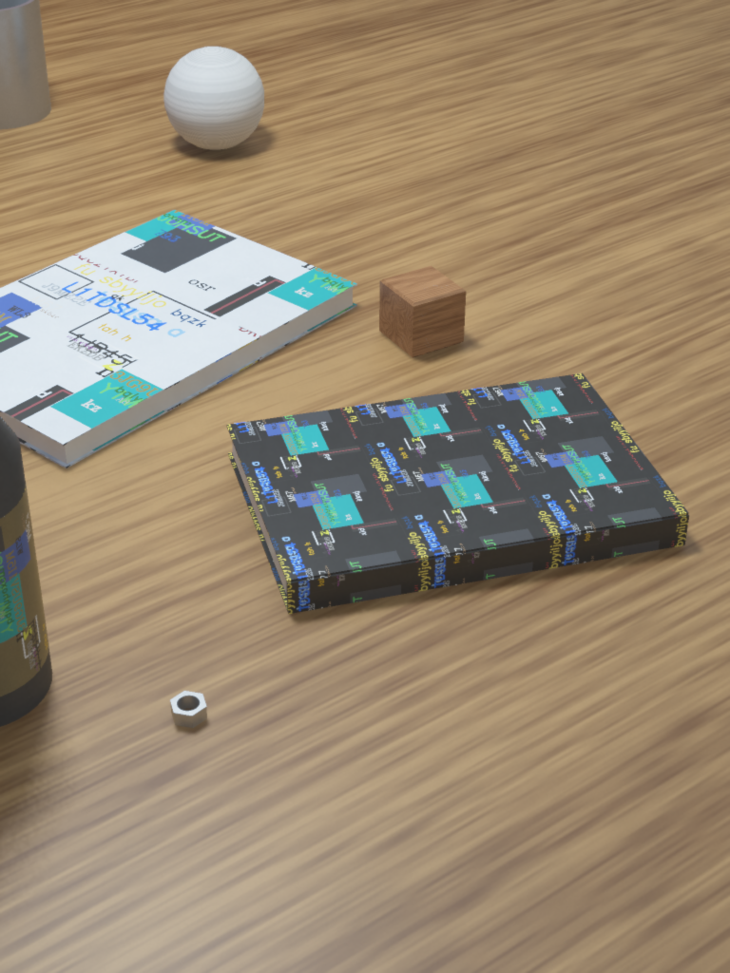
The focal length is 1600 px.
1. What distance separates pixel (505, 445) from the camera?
75.0 cm.
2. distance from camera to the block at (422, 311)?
83.5 cm.
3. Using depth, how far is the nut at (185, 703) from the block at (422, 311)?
29.2 cm.
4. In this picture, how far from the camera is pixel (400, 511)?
70.6 cm.
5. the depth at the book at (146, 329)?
84.5 cm.
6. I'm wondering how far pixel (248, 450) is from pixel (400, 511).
8.5 cm.
